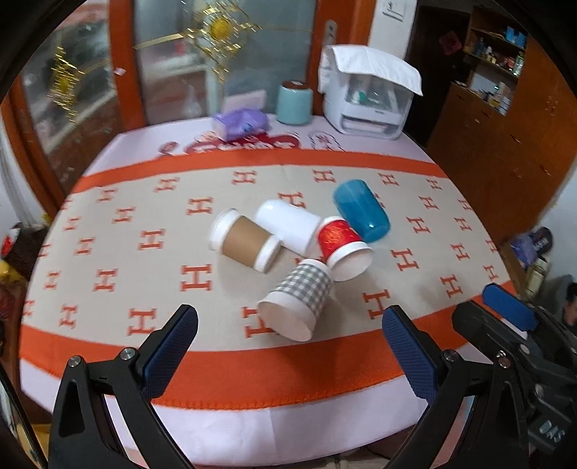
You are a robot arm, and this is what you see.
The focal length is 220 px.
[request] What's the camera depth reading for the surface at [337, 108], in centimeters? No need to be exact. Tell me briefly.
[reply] Looks like 57 centimeters.
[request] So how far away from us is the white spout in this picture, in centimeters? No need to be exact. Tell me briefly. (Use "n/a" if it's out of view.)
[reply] n/a
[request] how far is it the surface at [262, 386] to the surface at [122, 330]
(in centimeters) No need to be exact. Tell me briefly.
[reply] About 21 centimeters apart.
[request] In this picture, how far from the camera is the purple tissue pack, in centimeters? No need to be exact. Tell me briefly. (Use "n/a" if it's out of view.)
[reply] Roughly 52 centimeters.
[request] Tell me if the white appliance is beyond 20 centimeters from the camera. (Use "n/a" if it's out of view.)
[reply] yes
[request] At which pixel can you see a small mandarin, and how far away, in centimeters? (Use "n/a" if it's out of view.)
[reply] n/a
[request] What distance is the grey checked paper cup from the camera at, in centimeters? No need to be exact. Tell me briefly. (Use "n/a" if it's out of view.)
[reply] Roughly 23 centimeters.
